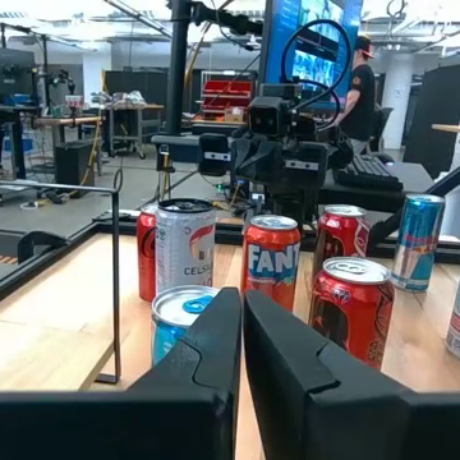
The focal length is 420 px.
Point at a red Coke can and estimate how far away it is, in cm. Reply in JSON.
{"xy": [145, 228], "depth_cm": 50.0}
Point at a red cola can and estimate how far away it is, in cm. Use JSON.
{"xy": [352, 295], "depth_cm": 32.1}
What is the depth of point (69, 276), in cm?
60.4
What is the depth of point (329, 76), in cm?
133.3
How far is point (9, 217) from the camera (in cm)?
364.8
